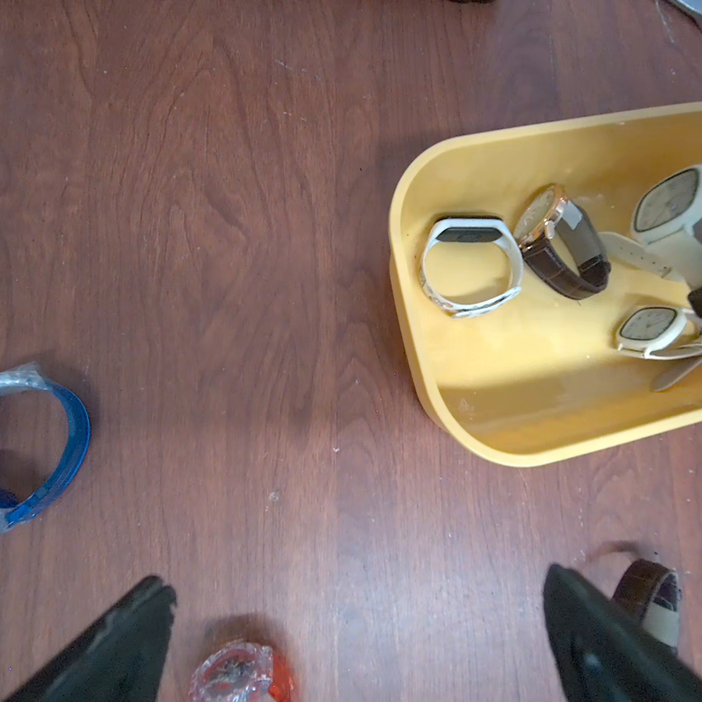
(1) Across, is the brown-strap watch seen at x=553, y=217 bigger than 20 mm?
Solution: Yep
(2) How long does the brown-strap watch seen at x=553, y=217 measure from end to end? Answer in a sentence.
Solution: It comes to about 72 mm.
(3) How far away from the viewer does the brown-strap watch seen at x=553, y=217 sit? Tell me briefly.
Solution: Somewhere near 252 mm.
